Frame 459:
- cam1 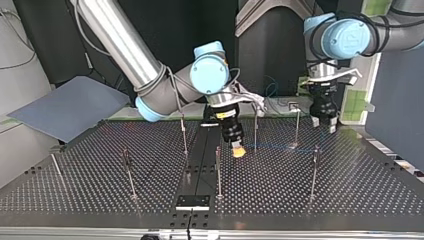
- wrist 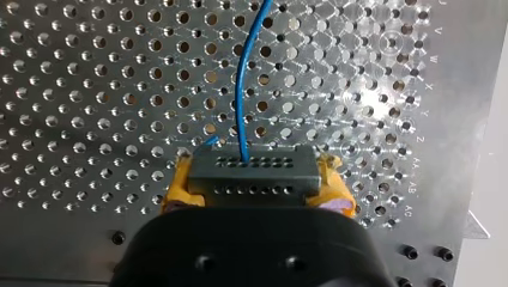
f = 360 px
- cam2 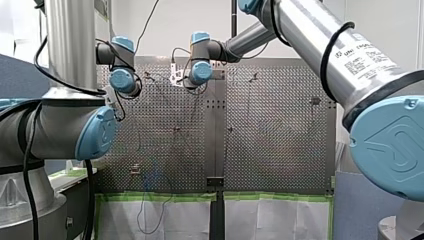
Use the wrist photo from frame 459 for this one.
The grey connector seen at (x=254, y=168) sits 12.1 cm from the camera.
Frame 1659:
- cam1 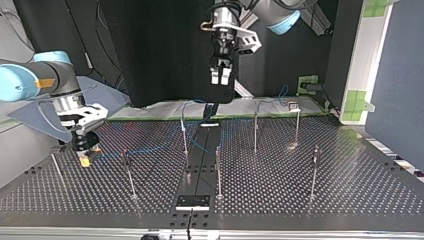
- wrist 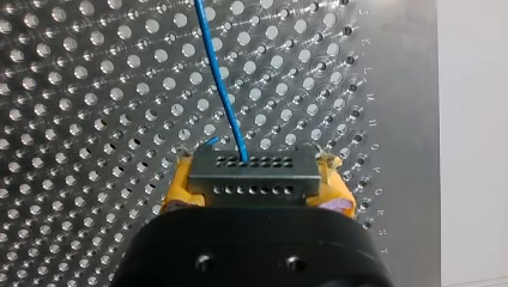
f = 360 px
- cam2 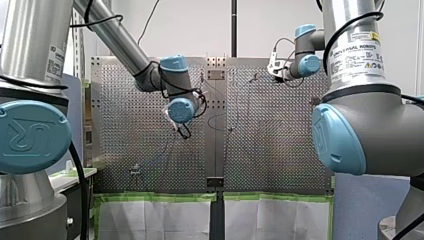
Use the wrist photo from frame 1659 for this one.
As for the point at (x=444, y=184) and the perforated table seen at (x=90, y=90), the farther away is the point at (x=444, y=184).
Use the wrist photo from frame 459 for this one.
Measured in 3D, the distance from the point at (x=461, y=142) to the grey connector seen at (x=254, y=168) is 22.6 cm.
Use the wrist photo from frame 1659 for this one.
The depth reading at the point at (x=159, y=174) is 29.4 cm.
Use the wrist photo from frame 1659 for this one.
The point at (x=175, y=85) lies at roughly 26.5 cm from the camera.
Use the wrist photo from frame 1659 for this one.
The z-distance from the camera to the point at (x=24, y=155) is 28.6 cm.
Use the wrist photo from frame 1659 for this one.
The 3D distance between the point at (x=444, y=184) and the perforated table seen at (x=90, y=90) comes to 29.5 cm.
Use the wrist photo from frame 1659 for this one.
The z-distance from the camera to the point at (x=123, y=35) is 25.2 cm.
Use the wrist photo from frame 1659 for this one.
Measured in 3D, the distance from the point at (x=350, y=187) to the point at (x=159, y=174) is 15.7 cm.
